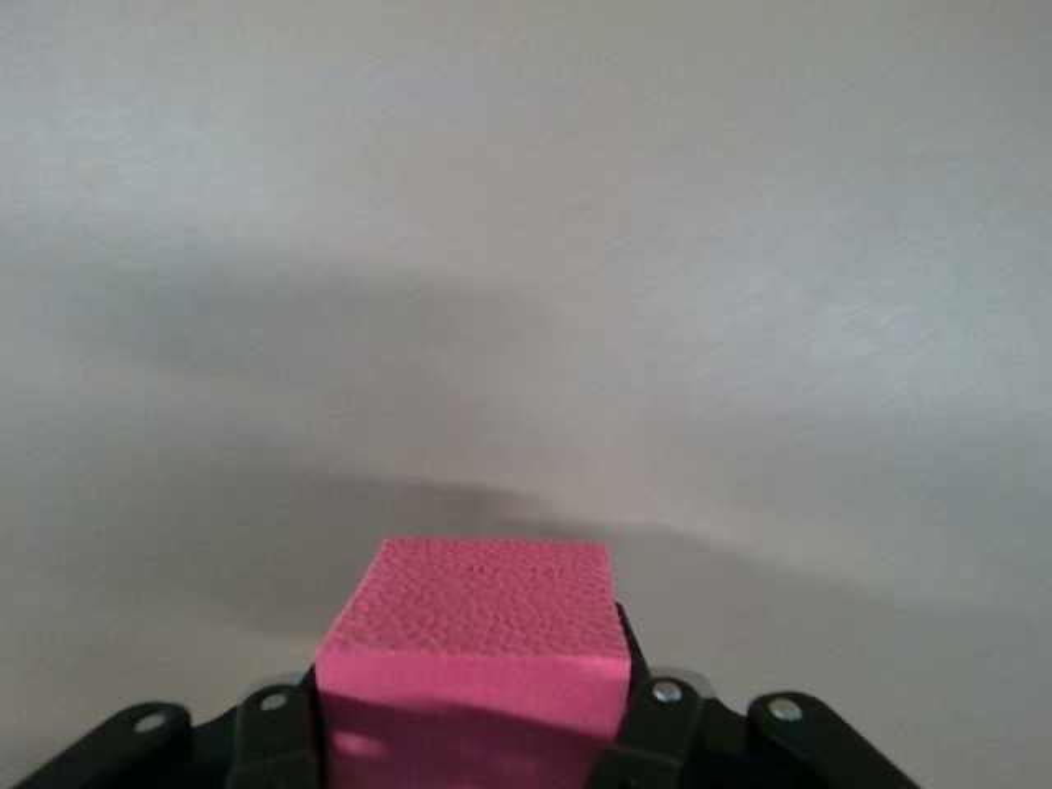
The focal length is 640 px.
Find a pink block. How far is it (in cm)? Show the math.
Position in the image: (472, 664)
Edges: (316, 663), (628, 663)
Apparent size = 628 − 316 = 312 px
Physical size ≈ 5.7 cm
Distance = focal length × physical size / apparent size = 640 × 5.7 / 312 = 11.7 cm
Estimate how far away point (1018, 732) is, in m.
0.227
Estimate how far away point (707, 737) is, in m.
0.106
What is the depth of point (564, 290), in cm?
21.3
